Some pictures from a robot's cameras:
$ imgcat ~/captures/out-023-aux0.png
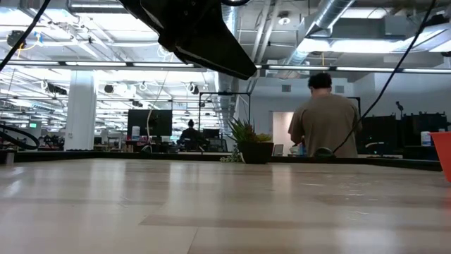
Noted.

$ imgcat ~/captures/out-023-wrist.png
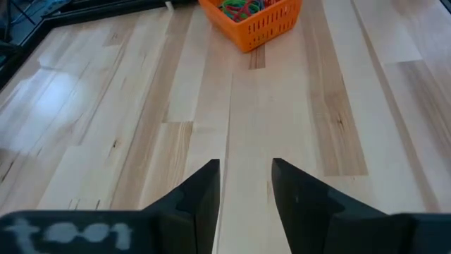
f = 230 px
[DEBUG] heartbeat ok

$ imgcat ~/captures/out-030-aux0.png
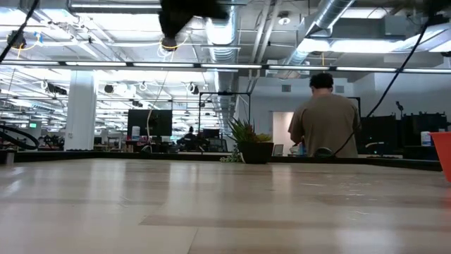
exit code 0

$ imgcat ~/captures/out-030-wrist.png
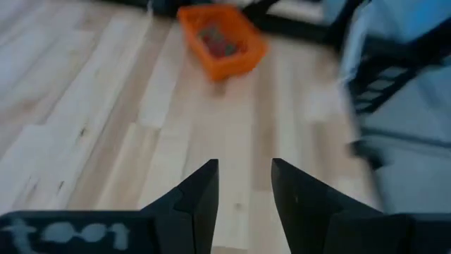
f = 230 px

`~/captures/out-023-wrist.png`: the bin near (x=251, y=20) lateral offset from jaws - Right by 2.0 cm.
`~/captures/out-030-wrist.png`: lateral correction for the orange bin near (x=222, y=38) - Left.
